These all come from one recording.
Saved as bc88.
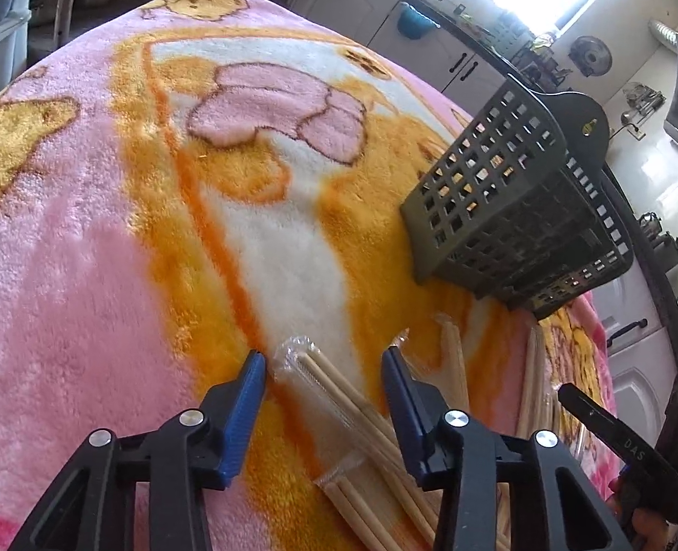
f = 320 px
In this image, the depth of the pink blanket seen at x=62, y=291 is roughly 0.086 meters.
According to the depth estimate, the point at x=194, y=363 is 0.104 meters from the camera.
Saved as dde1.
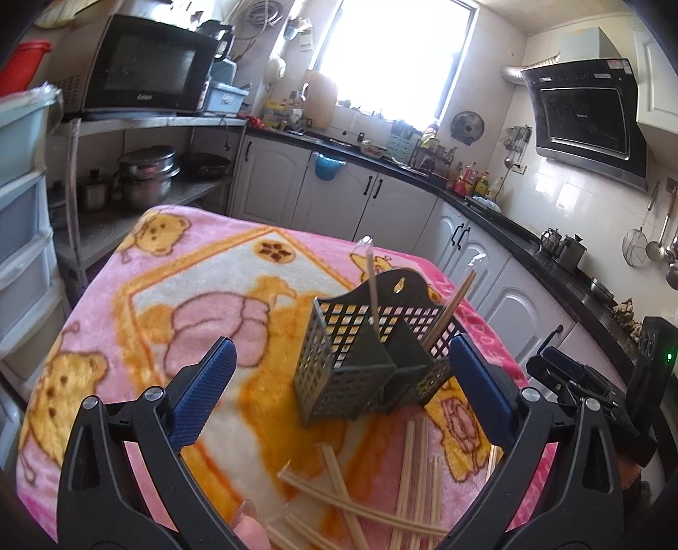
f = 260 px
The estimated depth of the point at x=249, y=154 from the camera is 1.417 meters.
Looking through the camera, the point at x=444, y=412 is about 0.305 meters away.
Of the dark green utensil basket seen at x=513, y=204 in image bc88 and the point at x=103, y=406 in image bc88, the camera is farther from the dark green utensil basket seen at x=513, y=204 in image bc88.
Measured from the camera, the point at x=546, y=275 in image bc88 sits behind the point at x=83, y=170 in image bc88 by 0.089 meters.
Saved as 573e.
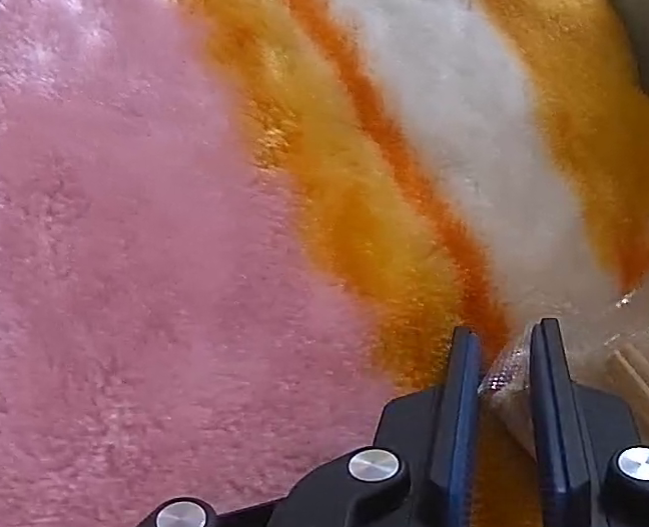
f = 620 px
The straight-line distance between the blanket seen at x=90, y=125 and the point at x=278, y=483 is 0.081 meters.
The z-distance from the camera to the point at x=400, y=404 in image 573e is 0.098 meters.
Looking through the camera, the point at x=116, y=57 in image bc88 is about 0.159 meters away.
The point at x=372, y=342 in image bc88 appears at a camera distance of 0.149 meters.
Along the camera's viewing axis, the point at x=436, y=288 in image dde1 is 0.642 meters out.
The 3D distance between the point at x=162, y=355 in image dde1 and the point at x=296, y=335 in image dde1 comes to 0.186 meters.
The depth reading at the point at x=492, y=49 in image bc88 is 1.332 meters.
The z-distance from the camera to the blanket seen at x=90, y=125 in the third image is 0.124 meters.
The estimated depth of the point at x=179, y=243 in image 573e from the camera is 0.118 meters.
